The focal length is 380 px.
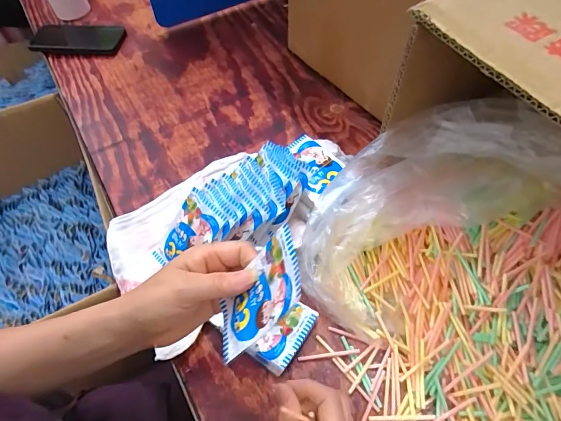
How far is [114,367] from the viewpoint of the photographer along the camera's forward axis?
1.671 feet

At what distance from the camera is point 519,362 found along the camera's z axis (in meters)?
0.344

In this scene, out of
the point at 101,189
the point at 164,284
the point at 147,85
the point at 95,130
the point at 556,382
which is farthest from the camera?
the point at 147,85

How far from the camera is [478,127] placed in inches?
14.80

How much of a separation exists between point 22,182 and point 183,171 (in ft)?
1.445

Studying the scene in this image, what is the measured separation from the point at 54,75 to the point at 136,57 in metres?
0.146

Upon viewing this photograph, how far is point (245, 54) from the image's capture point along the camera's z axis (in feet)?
2.228

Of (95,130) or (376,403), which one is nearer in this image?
(376,403)

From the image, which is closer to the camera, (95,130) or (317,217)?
(317,217)

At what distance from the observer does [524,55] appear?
0.262m

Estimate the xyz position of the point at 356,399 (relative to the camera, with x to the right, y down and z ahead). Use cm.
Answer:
(7.6, 19.1, 38.2)

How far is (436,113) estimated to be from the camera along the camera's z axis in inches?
15.67

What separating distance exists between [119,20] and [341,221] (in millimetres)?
639

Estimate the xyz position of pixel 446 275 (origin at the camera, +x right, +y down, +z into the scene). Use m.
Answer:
(0.174, 0.068, 0.398)

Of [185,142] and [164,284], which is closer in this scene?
[164,284]

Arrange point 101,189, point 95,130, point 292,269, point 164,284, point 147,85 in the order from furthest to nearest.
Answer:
point 147,85 > point 95,130 > point 101,189 > point 164,284 > point 292,269

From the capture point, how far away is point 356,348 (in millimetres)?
400

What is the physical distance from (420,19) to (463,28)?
0.105 feet

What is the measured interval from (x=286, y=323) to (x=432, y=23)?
305mm

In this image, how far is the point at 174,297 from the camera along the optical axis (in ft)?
0.959

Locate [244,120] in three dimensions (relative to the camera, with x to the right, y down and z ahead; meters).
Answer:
(-0.056, -0.140, 0.592)

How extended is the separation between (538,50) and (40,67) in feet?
3.741

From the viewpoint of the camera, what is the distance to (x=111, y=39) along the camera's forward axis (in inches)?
27.56
